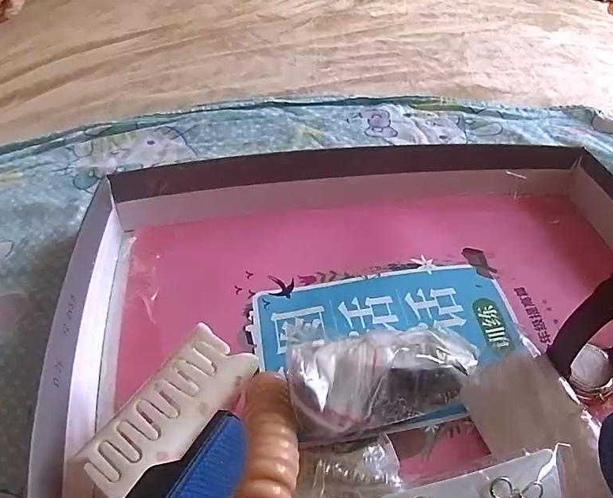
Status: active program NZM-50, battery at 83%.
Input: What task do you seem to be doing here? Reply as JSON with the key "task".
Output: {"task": "handling or sorting small items in a shallow box"}
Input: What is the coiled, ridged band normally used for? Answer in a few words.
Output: Tying back hair
Input: Roughly how much farther back than the silver packet at 372,380 is the beige cover at 302,22 (centimeters)? Answer in JSON.
Output: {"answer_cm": 40.0}
Input: Depth comparison between the surface at 511,101 and the surface at 31,261: which is farther? Answer in JSON.
Output: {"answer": "surface at 511,101"}
Input: I'm trying to figure out how much farther back the shallow box tray at 340,164 is than the white comb at 158,410. Any idea (centimeters)? Answer in JSON.
Output: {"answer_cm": 12.6}
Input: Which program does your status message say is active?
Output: The active program is NZM-50.
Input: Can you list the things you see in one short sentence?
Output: I see a shallow box with a pink base holding a blue card or booklet, clear plastic packets, a cream slotted hair clip and a coiled band, on patterned and beige fabric.
Input: distance the silver packet at 372,380 and the shallow box tray at 340,164
Use centimeters. Answer in JSON.
Output: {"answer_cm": 14.6}
